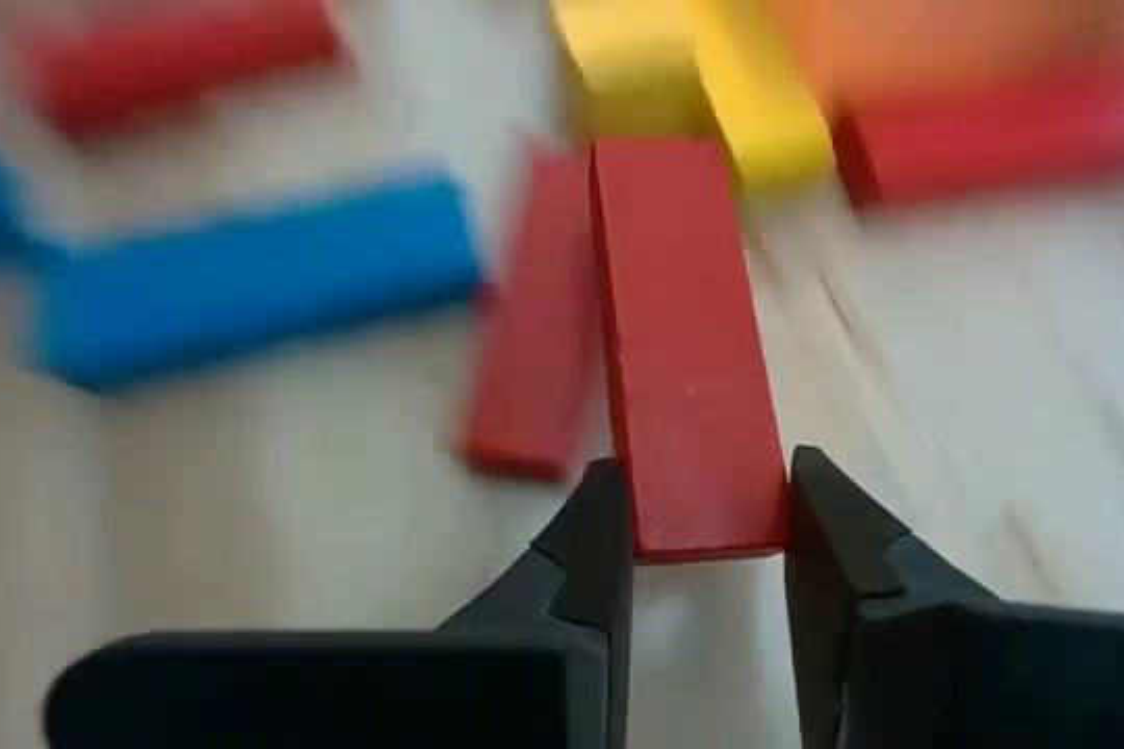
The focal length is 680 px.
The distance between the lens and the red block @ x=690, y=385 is 11 centimetres.
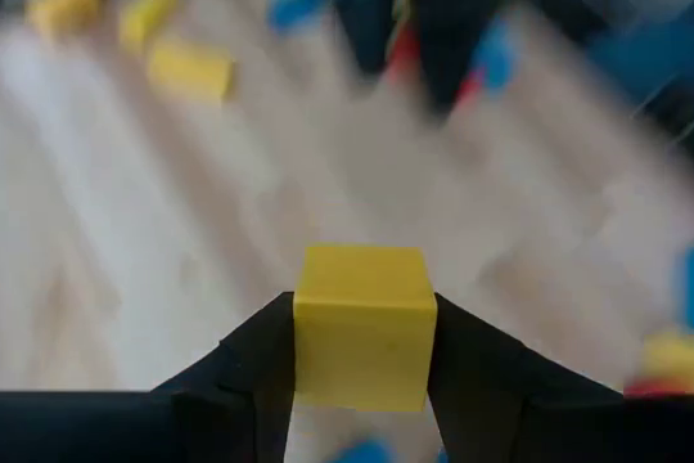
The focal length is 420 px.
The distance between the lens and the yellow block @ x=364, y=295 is 8 centimetres.
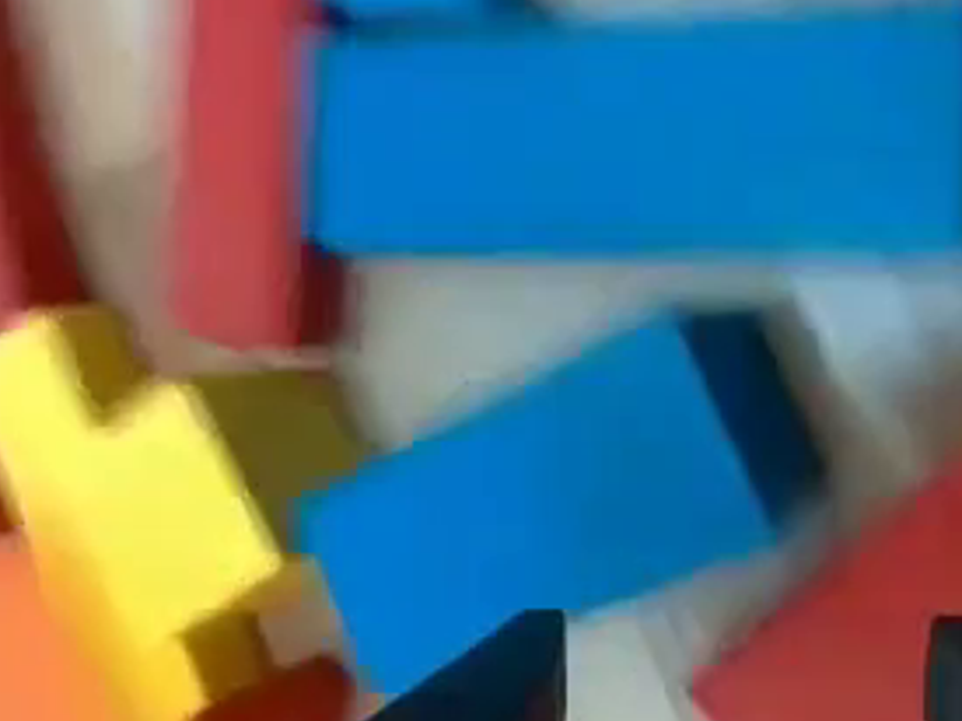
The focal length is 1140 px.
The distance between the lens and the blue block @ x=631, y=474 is 14 centimetres.
